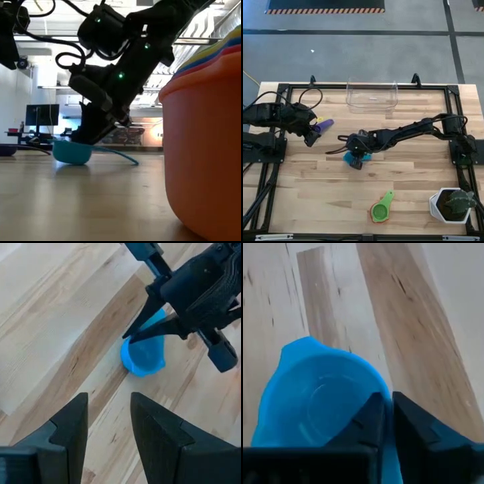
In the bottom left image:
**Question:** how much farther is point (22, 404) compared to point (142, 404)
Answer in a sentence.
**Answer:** Point (22, 404) is farther from the camera than point (142, 404) by 15.0 cm.

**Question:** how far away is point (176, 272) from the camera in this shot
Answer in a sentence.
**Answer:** As far as I can tell, point (176, 272) is 24.0 cm from the camera.

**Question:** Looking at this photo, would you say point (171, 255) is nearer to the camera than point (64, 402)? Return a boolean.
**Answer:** false

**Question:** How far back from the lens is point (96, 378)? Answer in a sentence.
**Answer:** The picture puts point (96, 378) at a depth of 29.4 cm.

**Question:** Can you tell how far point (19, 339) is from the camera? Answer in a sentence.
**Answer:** Along the camera's viewing axis, point (19, 339) is 25.1 cm out.

